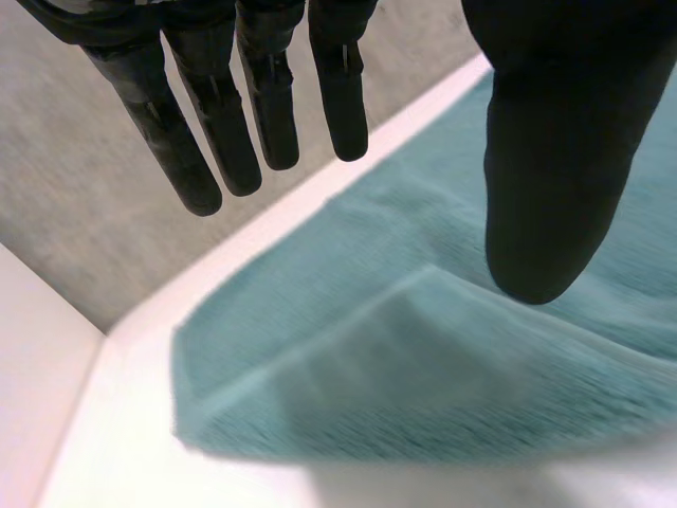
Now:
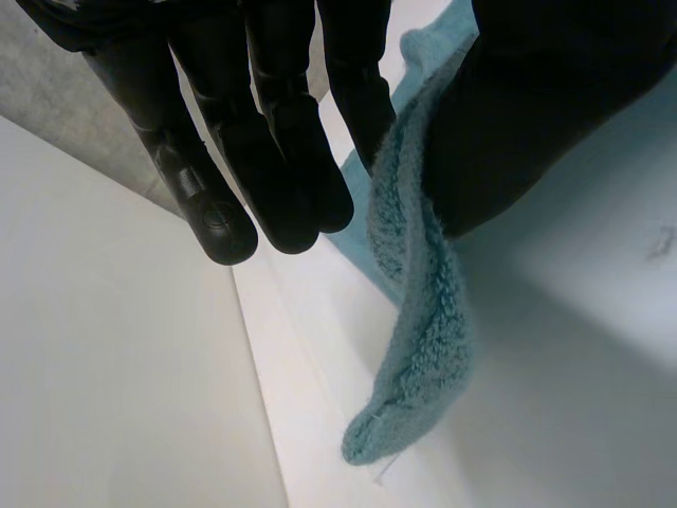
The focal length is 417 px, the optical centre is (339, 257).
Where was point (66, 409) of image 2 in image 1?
out of view
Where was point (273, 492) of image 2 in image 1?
out of view
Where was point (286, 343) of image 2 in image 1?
[77, 491]
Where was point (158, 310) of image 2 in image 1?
out of view
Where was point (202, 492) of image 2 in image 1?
out of view
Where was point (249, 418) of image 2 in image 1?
out of view
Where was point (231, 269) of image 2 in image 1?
[91, 370]
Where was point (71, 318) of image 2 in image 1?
out of view
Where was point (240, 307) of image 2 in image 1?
[71, 422]
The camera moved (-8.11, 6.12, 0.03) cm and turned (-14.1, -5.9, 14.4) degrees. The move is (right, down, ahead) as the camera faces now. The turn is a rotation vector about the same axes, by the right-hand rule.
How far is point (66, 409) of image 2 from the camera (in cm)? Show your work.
In image 1: out of view, so can't triangulate
Estimated depth ~ 25.3 cm
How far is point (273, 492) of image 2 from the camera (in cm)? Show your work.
In image 1: out of view, so can't triangulate
Estimated depth ~ 29.2 cm
